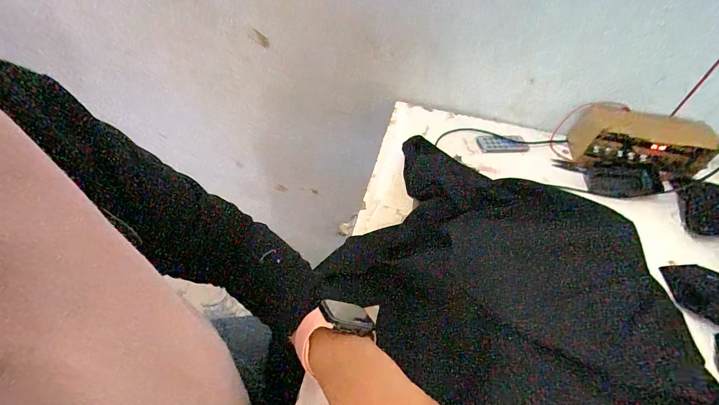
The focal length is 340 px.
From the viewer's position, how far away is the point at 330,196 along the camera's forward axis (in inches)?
19.41

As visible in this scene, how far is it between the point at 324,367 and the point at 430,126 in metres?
0.449

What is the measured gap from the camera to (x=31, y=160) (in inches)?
5.25

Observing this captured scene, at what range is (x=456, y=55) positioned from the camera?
469 millimetres

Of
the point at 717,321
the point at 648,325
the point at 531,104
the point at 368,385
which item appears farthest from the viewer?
the point at 531,104

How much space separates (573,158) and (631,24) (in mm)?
192

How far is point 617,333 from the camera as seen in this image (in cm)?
33.2

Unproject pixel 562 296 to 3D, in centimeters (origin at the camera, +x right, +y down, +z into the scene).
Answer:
(20.8, 9.6, 34.7)

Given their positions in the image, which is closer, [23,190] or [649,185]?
[23,190]

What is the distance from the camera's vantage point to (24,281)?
12.8 centimetres

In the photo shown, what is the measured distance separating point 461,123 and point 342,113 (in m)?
0.234

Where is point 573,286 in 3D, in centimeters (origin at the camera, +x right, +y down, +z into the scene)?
(21.7, 8.5, 34.3)

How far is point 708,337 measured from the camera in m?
0.369

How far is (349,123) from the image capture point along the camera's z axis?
2.270ft

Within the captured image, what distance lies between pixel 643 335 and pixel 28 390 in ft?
1.458

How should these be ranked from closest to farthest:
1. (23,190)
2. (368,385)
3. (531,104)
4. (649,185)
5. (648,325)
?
1. (23,190)
2. (368,385)
3. (648,325)
4. (649,185)
5. (531,104)

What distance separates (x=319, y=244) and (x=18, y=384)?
36.9cm

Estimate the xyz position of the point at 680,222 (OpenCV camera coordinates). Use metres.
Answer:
(0.452, 0.029, 0.478)

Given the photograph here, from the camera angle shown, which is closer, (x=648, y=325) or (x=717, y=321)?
(x=648, y=325)

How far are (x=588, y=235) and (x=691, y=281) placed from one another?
196mm

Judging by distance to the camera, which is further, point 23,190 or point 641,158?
point 641,158

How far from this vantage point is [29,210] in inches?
5.12

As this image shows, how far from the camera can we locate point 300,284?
328 millimetres
